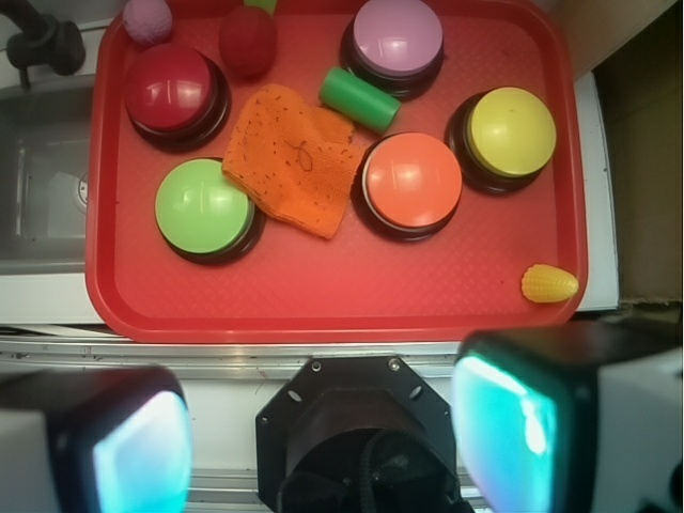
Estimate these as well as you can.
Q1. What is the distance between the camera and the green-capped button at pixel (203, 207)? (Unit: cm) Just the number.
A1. 25.2

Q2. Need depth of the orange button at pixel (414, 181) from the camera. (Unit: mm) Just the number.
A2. 256

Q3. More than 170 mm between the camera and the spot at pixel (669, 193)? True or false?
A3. true

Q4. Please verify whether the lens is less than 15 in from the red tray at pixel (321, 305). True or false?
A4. true

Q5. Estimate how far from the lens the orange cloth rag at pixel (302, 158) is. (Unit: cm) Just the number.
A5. 26.2

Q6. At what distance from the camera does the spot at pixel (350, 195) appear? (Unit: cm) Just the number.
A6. 28.5

